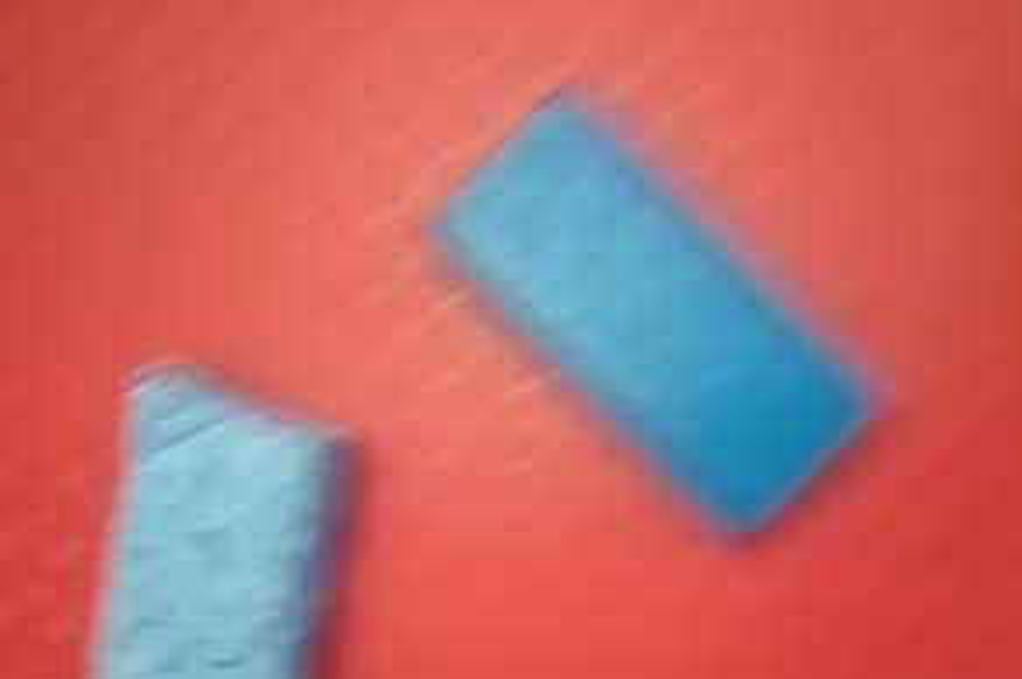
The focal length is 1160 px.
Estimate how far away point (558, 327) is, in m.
0.153
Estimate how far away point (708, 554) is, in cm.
17.0
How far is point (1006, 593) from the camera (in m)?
0.171
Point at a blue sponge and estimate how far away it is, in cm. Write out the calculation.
Location: (232, 491)
Opposite edges: (103, 625), (311, 651)
Size in the image = √((311 − 103)² + (651 − 625)²) = 210 px
Actual size ≈ 2.7 cm
Depth = focal length × actual size / size in the image = 1160 × 2.7 / 210 = 14.9 cm
